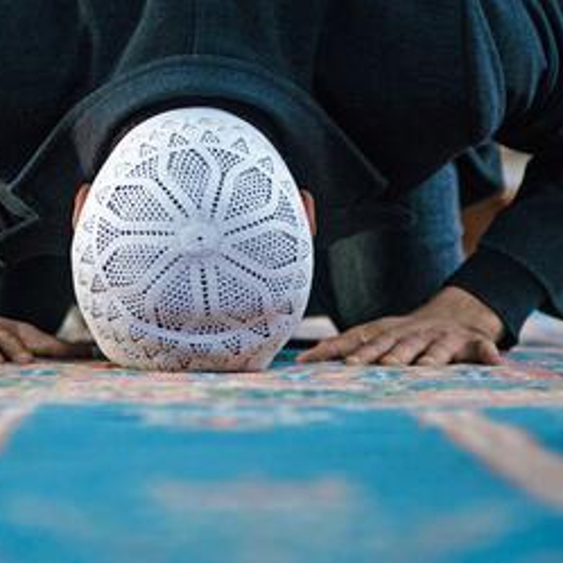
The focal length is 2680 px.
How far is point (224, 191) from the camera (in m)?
2.043
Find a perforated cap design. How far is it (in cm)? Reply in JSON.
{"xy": [193, 247], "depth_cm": 204.4}
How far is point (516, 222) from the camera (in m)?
2.410
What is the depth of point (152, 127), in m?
2.064
